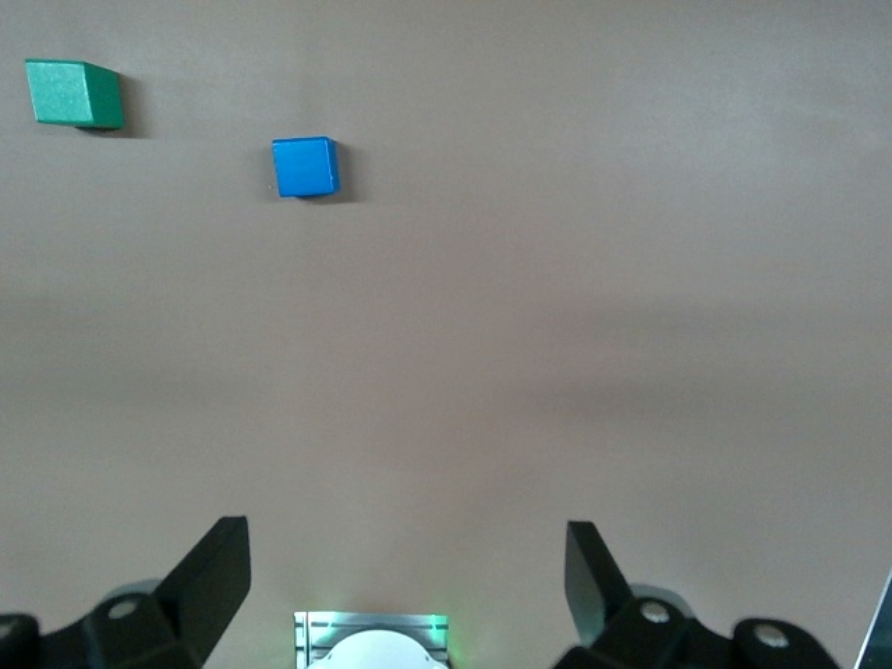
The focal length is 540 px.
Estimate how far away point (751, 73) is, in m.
0.52
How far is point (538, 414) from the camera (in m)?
0.61
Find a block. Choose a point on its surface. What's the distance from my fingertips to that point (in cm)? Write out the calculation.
Where the fingertips would meet: at (414, 533), depth ≈ 16.4 cm
Block: at (73, 91), depth ≈ 45.6 cm
Forward = object depth - fingertip depth = 45.6 - 16.4 = 29.2 cm
Right of the fingertips ≈ -31.1 cm
Down from the fingertips ≈ -27.0 cm
Distance = √(forward² + right² + down²) = √(29.2² + (-31.1)² + (-27.0)²) = 50.5 cm
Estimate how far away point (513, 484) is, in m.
0.64
